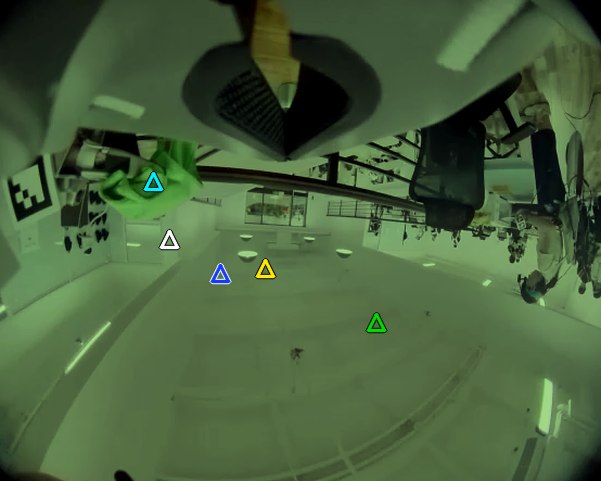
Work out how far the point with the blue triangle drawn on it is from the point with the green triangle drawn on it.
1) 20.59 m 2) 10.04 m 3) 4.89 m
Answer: 3) 4.89 m
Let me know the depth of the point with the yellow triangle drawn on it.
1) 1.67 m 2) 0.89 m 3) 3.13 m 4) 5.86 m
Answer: 4) 5.86 m
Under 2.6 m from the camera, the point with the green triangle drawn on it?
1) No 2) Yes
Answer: 1) No
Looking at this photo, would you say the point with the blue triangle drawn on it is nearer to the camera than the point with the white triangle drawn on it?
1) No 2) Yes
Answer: 1) No
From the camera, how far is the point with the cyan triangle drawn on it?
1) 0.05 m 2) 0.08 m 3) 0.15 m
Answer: 3) 0.15 m
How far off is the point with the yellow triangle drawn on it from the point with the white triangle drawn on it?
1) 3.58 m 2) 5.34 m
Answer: 1) 3.58 m
